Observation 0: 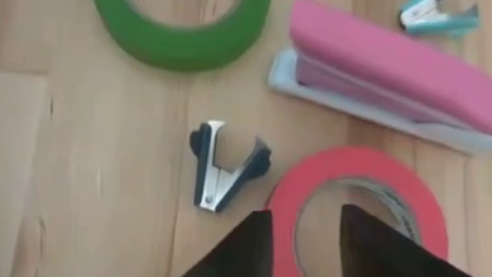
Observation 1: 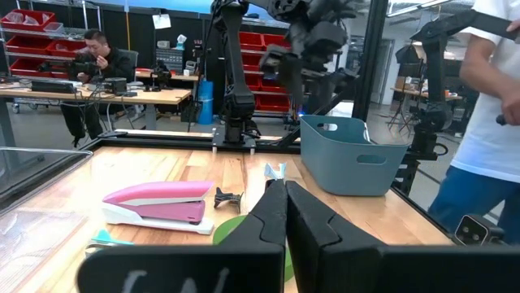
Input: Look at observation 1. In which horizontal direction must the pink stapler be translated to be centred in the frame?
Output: right
